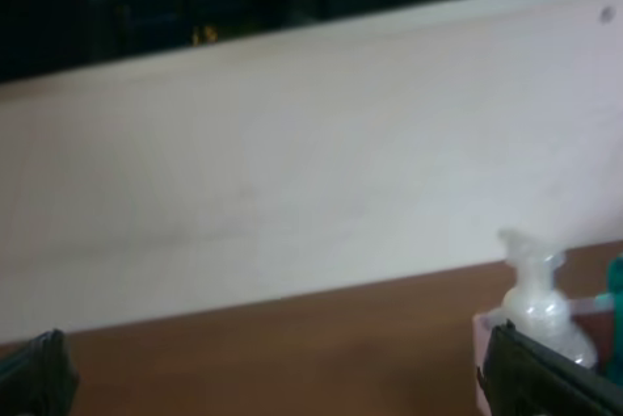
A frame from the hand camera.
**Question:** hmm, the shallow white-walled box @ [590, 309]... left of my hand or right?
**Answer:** right

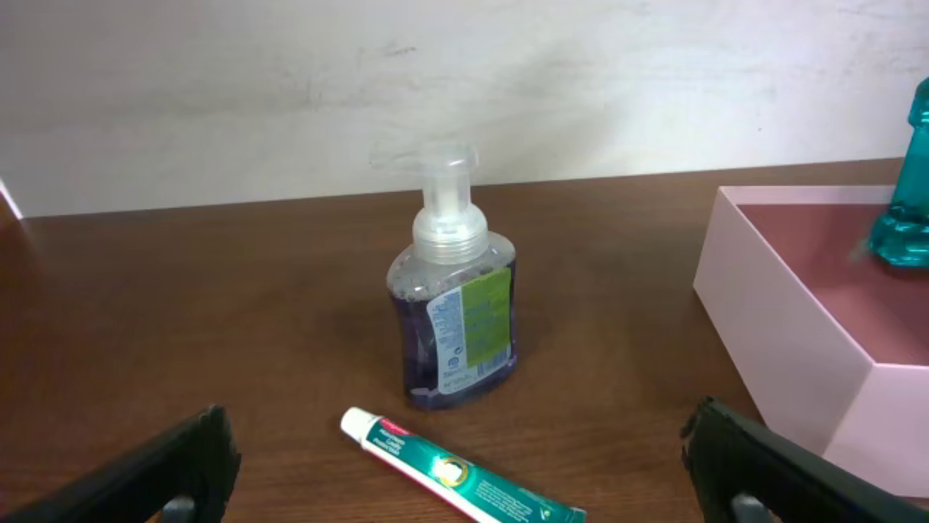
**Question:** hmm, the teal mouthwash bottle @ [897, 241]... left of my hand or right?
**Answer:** right

